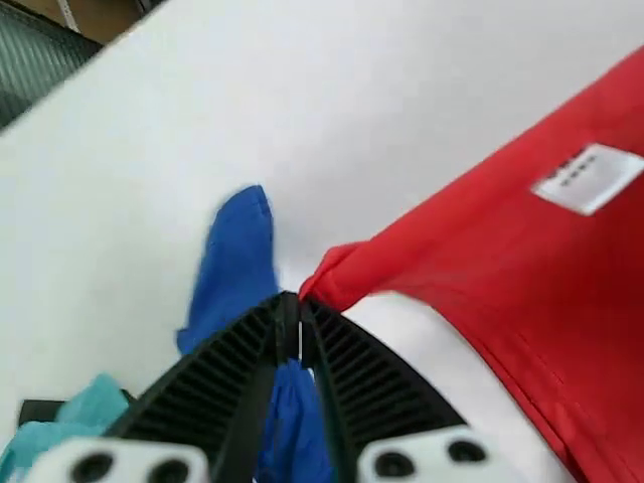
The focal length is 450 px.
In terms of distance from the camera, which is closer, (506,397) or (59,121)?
(506,397)

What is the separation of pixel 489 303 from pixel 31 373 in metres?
0.332

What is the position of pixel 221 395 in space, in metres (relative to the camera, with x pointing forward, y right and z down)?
(0.090, -0.020, 0.031)

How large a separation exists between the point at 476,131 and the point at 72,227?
0.941ft

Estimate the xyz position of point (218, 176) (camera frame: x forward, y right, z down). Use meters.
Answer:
(0.302, -0.069, -0.043)

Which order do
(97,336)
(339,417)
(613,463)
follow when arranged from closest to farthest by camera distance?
(339,417) → (613,463) → (97,336)

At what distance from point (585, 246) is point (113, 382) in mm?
306

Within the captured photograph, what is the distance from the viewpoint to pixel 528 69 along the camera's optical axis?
0.818 ft

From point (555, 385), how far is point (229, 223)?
7.86 inches

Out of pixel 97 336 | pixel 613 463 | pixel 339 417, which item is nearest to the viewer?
pixel 339 417

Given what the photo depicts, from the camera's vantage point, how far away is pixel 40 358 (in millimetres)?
342

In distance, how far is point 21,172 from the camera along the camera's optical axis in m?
0.356

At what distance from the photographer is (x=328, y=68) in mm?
285

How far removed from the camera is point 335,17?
286mm

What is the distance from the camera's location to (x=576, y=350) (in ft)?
0.757

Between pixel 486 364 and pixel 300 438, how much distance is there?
113 mm

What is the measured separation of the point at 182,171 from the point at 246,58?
0.284 ft

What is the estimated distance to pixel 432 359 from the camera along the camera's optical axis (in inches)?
10.08

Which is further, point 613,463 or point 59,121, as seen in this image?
point 59,121

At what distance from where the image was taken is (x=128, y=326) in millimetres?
318

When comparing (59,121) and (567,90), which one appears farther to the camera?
(59,121)

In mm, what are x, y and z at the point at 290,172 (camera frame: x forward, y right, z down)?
(288, -20, -44)

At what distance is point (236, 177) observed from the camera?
29.8 centimetres
